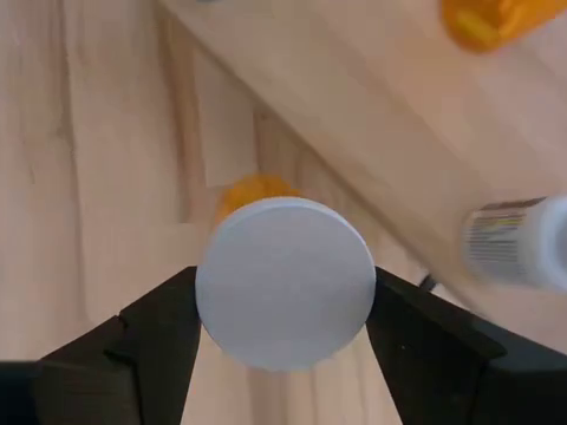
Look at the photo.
1. aligned with the small white bottle at (545,242) within 0.04m?
Nope
2. Measure the sideways offset of the orange vial at (484,23) from the jaws.
Maybe 0.092m right.
3. Current distance from fingertips to the white cap at (285,281)?
Estimated at 0.022m.
4. To get the orange vial at (484,23) straight ahead of the gripper, up or down in its camera view?
Should be up.
5. How far ahead of the fingertips, along the gripper's axis, is the orange vial at (484,23)?
Around 0.088m forward.
